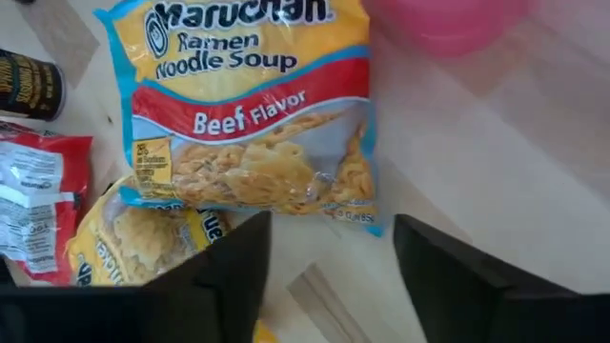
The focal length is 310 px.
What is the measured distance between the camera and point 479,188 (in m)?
0.13

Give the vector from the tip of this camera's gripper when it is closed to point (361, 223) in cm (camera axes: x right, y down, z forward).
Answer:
(1.7, 0.6, 4.4)

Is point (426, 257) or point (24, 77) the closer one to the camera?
point (426, 257)

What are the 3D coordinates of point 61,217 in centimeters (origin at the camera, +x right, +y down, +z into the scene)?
(-18.0, 3.2, 22.8)

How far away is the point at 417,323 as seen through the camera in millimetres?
144

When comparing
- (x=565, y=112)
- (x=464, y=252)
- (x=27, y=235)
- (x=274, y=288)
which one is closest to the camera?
(x=464, y=252)

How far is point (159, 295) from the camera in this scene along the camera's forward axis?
41 mm

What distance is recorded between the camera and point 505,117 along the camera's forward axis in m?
0.13

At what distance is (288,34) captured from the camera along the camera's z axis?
12.7 centimetres

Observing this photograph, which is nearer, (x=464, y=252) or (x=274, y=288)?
(x=464, y=252)

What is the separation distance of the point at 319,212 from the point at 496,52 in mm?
100

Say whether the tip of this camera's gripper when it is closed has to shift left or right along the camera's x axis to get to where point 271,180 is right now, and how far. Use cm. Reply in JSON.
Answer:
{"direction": "left", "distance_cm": 2.4}

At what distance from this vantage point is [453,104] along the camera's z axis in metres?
0.14

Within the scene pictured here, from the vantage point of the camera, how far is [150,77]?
14.5 cm

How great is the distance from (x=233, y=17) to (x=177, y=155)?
0.212ft

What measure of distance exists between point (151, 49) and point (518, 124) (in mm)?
165

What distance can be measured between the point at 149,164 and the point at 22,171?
15.3cm

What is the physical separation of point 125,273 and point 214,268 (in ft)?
0.41

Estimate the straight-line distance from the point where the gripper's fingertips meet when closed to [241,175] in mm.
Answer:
46

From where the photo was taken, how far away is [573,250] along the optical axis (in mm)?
119

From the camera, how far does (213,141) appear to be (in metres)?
0.13

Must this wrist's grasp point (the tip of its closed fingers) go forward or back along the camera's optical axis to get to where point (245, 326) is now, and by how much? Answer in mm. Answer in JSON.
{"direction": "back", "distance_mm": 32}

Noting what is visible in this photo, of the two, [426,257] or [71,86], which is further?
[71,86]

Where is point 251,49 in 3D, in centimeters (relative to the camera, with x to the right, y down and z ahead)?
(-2.2, -5.2, 12.8)

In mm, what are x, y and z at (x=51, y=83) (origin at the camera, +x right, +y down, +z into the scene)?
(-202, -73, 246)

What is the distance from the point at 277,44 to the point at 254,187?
6.0 centimetres

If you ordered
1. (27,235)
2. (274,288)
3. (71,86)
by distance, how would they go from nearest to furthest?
(274,288), (27,235), (71,86)
